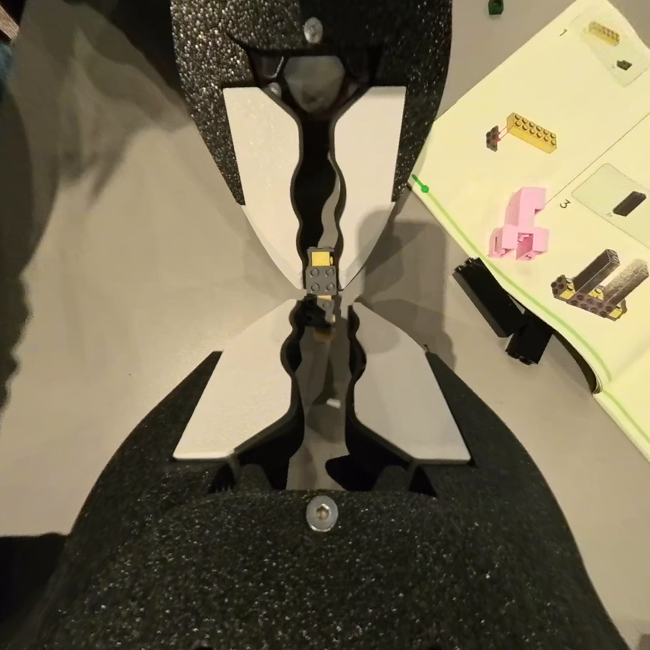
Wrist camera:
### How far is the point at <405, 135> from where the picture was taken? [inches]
4.2 in

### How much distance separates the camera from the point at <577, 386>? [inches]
6.6 in

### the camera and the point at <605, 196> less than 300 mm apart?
yes

